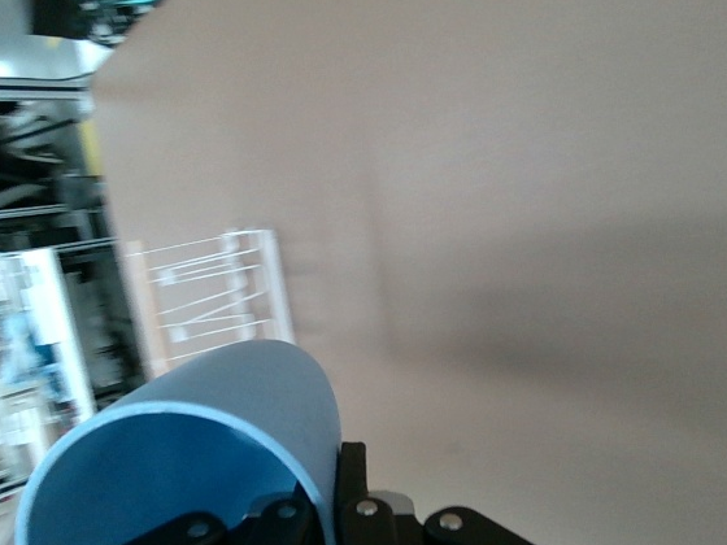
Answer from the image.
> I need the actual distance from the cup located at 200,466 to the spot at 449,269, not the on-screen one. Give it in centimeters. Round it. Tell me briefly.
roughly 37 cm
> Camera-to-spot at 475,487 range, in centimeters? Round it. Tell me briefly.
56 cm.
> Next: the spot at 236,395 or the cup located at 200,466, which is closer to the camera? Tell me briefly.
Closer: the spot at 236,395
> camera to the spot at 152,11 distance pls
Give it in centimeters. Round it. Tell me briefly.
92 cm from the camera.
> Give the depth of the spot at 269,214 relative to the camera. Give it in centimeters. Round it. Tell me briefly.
Maybe 76 cm.
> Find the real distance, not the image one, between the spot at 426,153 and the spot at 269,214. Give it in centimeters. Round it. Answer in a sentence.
The distance is about 33 cm.
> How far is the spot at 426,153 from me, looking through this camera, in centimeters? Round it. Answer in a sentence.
Its depth is about 51 cm.
